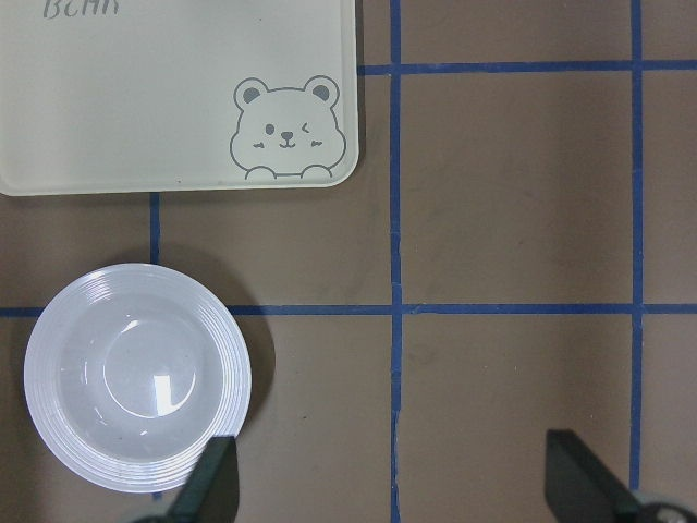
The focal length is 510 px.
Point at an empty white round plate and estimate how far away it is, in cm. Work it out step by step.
Position in the image: (135, 390)
Opposite edges: (36, 323), (238, 434)
Size in the image = √((238 − 36)² + (434 − 323)²) = 230 px
Physical size ≈ 22.1 cm
Distance = focal length × physical size ÷ size in the image = 510 × 22.1 ÷ 230 = 49.0 cm
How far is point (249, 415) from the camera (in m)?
0.513
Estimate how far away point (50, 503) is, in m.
0.522
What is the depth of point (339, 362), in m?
0.510
